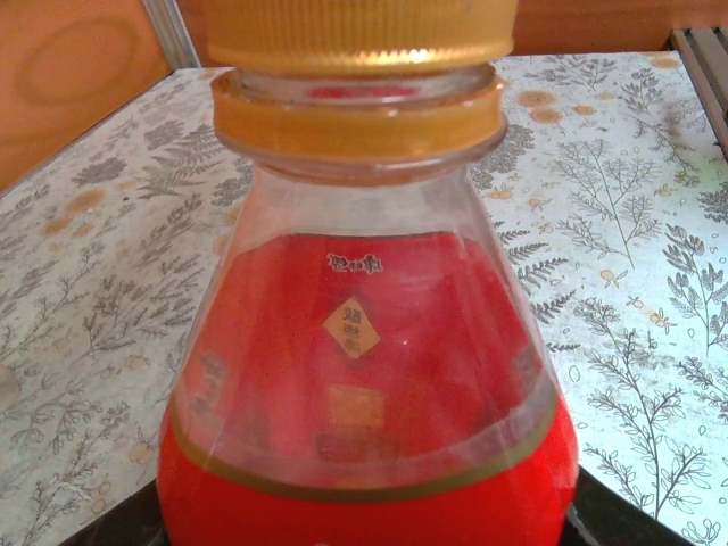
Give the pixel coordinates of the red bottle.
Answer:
(364, 454)

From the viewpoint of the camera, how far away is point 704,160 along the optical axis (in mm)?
357

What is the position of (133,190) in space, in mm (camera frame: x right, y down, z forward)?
(-241, -85, 459)

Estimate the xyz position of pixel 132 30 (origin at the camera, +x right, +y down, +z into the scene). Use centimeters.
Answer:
(-36.3, -37.8, 68.6)

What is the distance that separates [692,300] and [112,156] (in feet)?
1.916

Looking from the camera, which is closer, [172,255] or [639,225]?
[639,225]

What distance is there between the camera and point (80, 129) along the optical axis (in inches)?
24.61

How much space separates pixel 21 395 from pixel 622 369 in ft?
1.216

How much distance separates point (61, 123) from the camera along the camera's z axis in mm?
600

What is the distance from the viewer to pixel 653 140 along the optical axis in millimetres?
388

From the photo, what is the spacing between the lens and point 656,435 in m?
0.213

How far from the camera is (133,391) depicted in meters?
0.277

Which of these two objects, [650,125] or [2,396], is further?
[650,125]

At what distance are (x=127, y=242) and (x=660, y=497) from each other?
0.416 meters

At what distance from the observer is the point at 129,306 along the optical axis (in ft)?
1.095

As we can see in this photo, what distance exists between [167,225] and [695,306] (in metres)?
0.408

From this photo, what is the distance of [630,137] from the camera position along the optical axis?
0.396 metres

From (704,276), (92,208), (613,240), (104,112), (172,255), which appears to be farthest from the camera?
(104,112)
